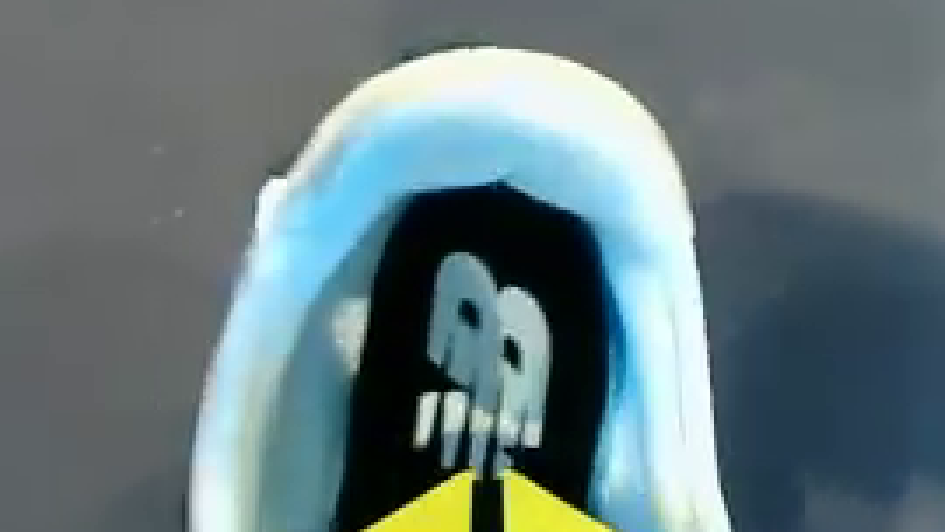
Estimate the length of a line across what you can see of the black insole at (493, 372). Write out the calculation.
Actual size ≈ 4.0 cm
Edge pixels: (361, 354), (607, 388)
Apparent size = √((607 - 361)² + (388 - 354)²) = 248 px
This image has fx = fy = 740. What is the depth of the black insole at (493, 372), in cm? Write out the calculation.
Distance from the camera = focal length · actual size / apparent size = 740 · 4.0 / 248 = 11.9 cm
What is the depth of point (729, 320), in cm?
21.3
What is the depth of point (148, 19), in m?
0.20
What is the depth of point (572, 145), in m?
0.09
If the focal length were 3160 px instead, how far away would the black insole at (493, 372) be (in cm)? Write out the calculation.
Distance from the camera = focal length · actual size / apparent size = 3160 · 4.0 / 248 = 51.0 cm
